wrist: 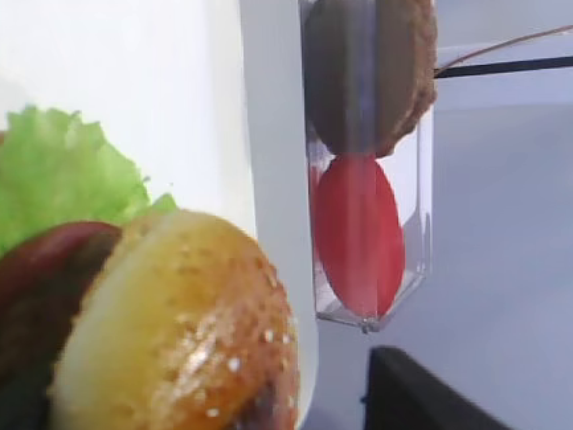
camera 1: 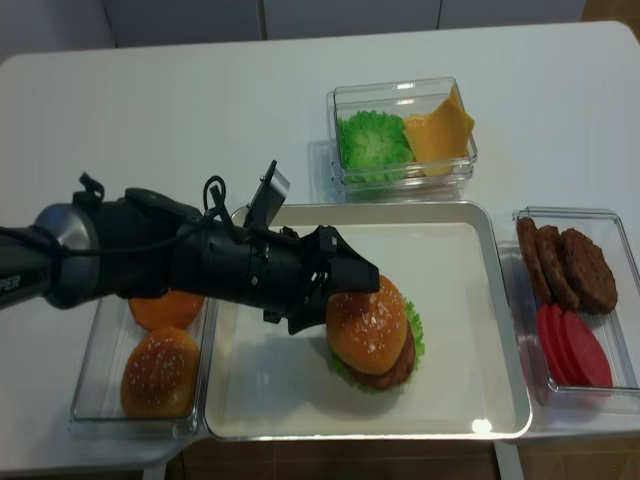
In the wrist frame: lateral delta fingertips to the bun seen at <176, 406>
left: 0.7cm
